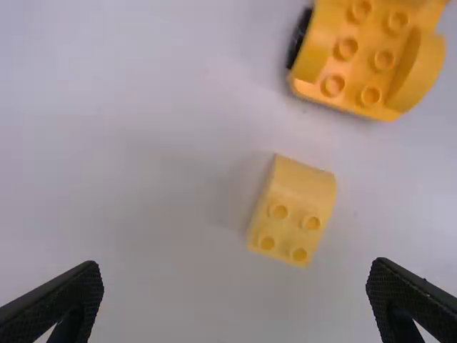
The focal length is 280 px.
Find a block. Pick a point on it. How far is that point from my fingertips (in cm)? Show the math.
Where the fingertips would meet: pixel (236, 275), depth ≈ 9.5 cm
Block: pixel (290, 212), depth ≈ 13.7 cm
Ahead = object depth - fingertip depth = 13.7 - 9.5 = 4.2 cm
Right of the fingertips ≈ 2.7 cm
Down from the fingertips ≈ -1.6 cm
Total distance = sqrt(ahead^2 + right^2 + down^2) = sqrt(4.2^2 + 2.7^2 + (-1.6)^2) = 5.2 cm
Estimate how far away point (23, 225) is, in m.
0.164
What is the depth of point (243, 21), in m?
0.145
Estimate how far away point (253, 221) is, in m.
0.143
